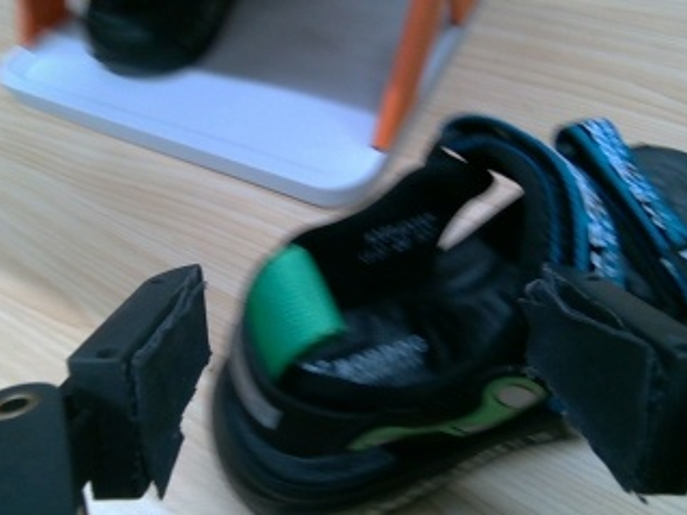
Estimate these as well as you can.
> Estimate the real-world distance between the spot at (301, 286) and the spot at (346, 385). Answer in a sentence.
It comes to 0.022m.
> Which is more close to camera, the spot at (301, 286) or the spot at (387, 340)? Answer in a sentence.
The nearer one is the spot at (301, 286).
> Say which is nearer to the lens: the spot at (41, 393) or the spot at (346, 385). Answer in a sentence.
The spot at (41, 393) is nearer.
> Find the depth of the spot at (91, 445). Tell me briefly.
Approximately 0.062m.
> For my depth test, please say which of the spot at (396, 114) and the spot at (361, 256) is the farther object. Answer in a sentence.
That's the spot at (396, 114).
> In three-dimensional space, how far apart are the spot at (91, 445) and the spot at (387, 340)? Tell me briefly.
Approximately 0.092m.
> Measure the spot at (396, 114) to the spot at (41, 393), straight line. Tell me briefly.
Roughly 0.176m in a straight line.
